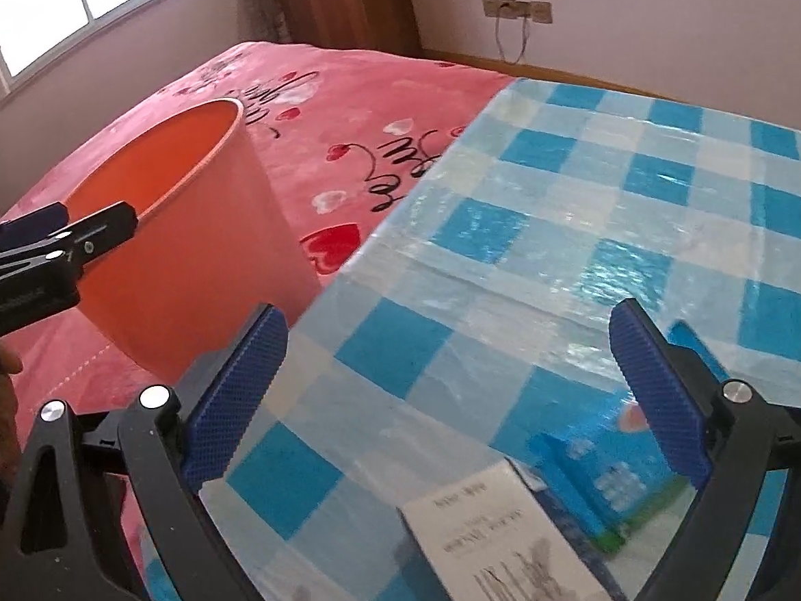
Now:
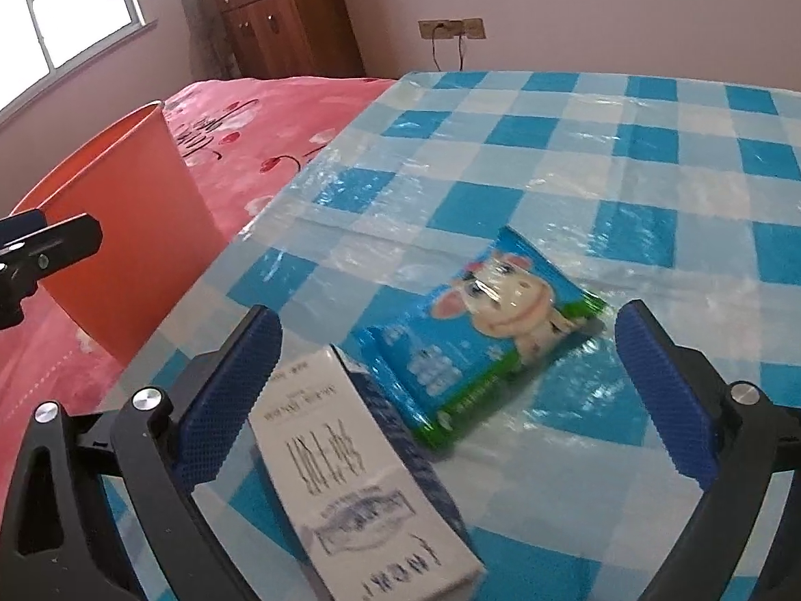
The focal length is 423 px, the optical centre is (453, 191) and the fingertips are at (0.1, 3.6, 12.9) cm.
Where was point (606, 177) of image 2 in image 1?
[748, 251]
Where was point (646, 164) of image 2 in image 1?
[782, 238]
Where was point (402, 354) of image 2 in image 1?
[588, 470]
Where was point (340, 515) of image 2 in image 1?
out of view
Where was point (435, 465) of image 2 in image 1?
[607, 563]
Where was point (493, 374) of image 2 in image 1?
[674, 485]
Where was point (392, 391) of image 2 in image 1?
[573, 505]
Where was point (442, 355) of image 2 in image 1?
[630, 471]
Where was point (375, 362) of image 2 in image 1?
[555, 475]
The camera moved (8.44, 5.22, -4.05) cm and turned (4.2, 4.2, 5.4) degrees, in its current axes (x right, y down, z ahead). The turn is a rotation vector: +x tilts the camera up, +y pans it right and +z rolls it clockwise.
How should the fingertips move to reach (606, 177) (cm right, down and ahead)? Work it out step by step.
Match in image 1: (748, 251)
Lens distortion: too large to triangulate
Depth: about 30.1 cm
Right of the camera: about 11.4 cm
Down from the camera: about -1.1 cm
Offset = (right, down, depth) - fingertips = (11.4, -1.1, 30.1) - (0.1, 3.6, 12.9) = (11.3, -4.7, 17.2) cm
Would the fingertips close on that exact spot? no
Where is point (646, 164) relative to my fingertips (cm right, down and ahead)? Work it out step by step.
Match in image 1: (782, 238)
Lens distortion: too large to triangulate
Depth: about 30.4 cm
Right of the camera: about 15.0 cm
Down from the camera: about -2.1 cm
Offset = (right, down, depth) - fingertips = (15.0, -2.1, 30.4) - (0.1, 3.6, 12.9) = (14.9, -5.7, 17.5) cm
Would the fingertips close on that exact spot? no
